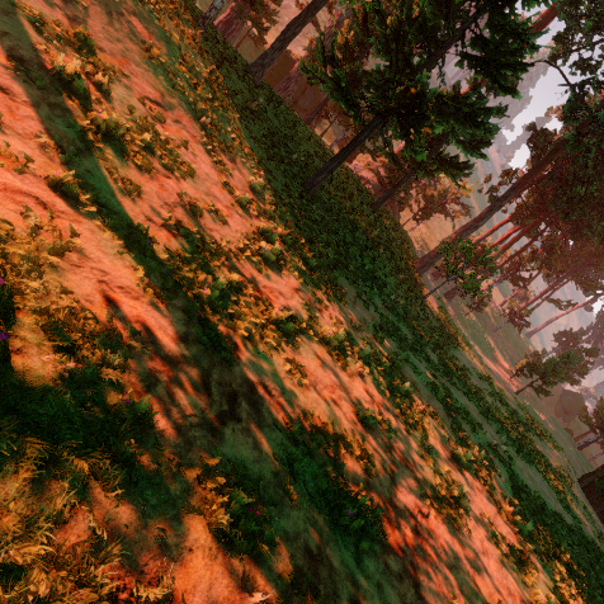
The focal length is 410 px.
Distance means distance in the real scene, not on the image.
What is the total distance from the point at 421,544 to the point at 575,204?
36337mm

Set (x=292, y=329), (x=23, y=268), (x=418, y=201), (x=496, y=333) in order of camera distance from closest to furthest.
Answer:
(x=23, y=268), (x=292, y=329), (x=418, y=201), (x=496, y=333)

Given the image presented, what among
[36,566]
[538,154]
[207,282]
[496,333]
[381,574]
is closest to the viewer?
[36,566]

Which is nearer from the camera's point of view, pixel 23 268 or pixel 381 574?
pixel 23 268

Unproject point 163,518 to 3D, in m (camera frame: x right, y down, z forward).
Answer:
(-1.22, 1.90, 3.48)

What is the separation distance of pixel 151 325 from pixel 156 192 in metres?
4.56

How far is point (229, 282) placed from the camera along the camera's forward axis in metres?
8.80

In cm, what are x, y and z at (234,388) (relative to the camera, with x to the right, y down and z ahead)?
(-102, 131, 603)

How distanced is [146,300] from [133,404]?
2.23 meters

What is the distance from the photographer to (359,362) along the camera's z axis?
11.5 meters

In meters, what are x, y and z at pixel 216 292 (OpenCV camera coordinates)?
(-1.55, -0.16, 7.39)

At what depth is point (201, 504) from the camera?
393 cm

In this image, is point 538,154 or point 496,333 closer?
point 538,154

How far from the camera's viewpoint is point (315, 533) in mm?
5125

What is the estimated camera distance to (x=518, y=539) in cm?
1105

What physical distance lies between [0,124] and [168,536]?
6.57m

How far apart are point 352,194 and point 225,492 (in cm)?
2439

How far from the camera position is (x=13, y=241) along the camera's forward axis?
457cm

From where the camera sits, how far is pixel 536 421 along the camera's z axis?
2907 cm

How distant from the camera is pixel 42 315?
4088mm

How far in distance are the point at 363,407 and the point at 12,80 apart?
9.20 m

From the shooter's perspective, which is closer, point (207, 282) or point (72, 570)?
point (72, 570)

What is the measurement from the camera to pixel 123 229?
23.1 feet
